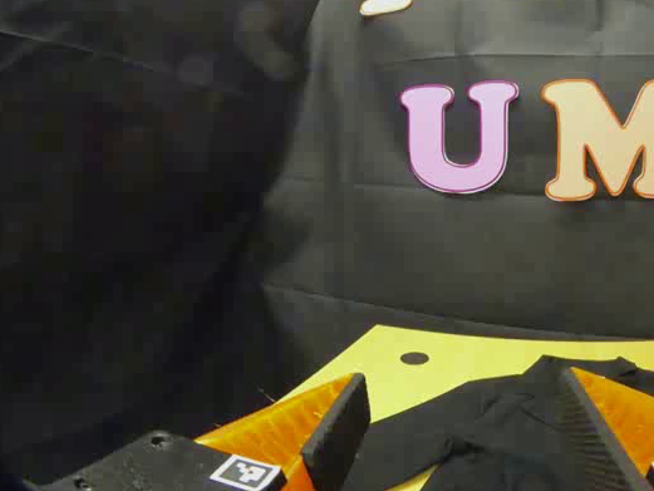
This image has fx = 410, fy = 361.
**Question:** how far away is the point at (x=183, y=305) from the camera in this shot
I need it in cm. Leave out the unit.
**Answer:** 76.7

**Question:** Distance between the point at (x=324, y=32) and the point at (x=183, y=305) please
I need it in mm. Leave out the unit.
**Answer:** 796

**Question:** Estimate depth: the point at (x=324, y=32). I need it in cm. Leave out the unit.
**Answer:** 88.6

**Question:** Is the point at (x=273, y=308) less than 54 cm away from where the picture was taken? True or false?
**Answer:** false

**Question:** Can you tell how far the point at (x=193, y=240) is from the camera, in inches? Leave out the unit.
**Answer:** 30.3

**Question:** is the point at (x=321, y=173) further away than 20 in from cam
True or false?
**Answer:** true

